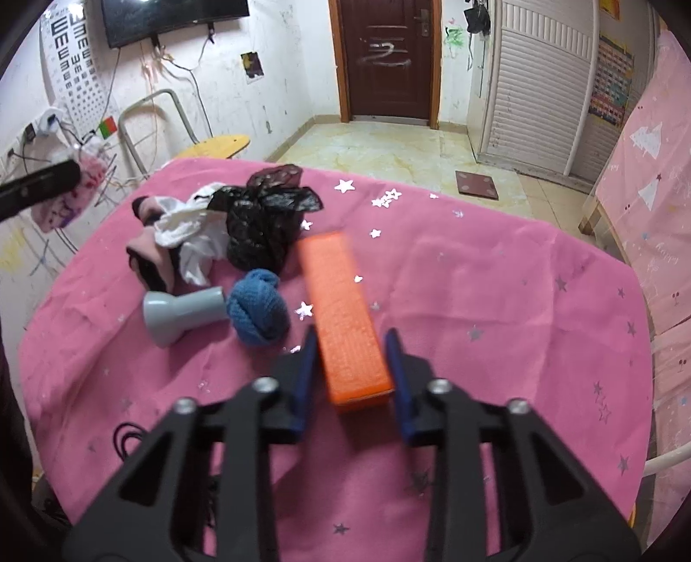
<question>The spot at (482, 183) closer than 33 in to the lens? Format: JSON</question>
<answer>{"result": false}</answer>
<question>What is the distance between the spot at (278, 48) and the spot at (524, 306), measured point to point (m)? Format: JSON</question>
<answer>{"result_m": 2.229}</answer>
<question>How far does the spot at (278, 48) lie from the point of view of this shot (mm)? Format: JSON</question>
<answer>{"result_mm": 1381}</answer>
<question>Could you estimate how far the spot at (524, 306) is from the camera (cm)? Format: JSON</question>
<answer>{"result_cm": 12.9}</answer>
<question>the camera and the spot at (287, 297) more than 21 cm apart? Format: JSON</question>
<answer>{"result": false}</answer>
